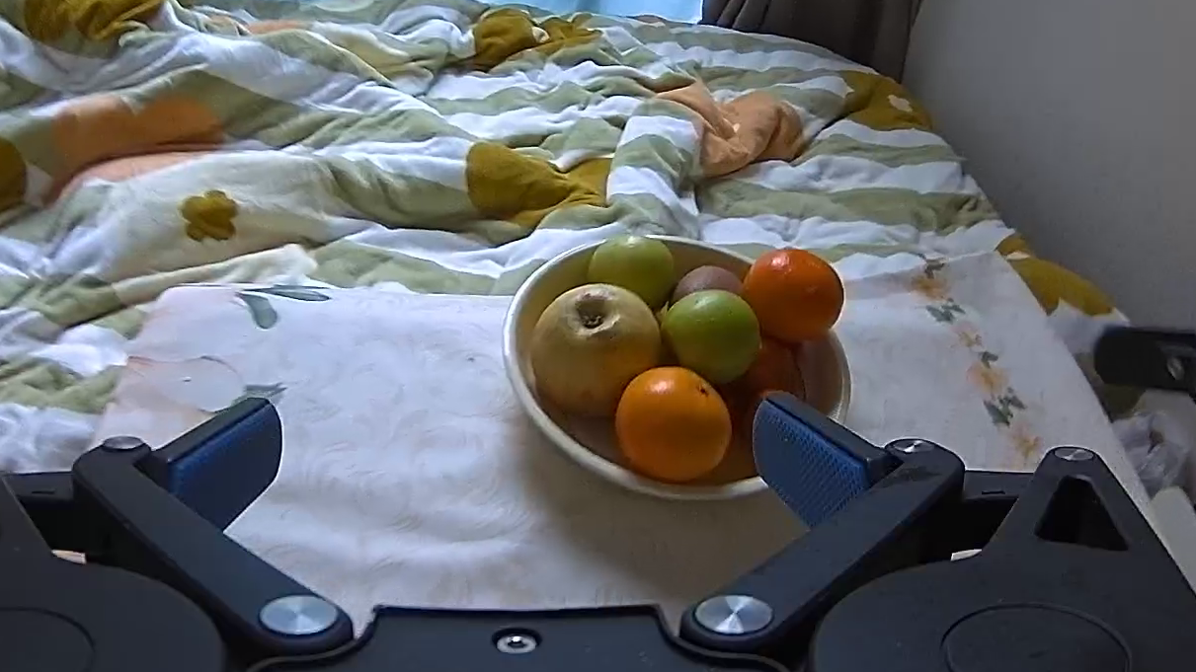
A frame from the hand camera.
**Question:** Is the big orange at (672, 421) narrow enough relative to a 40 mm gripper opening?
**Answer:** No.

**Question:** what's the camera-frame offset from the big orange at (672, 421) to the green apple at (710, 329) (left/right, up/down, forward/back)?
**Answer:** Right: 27 mm, up: 38 mm and forward: 36 mm.

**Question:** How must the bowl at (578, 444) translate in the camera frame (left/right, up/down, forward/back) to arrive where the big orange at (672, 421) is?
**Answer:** Right: 42 mm, up: 14 mm and back: 15 mm.

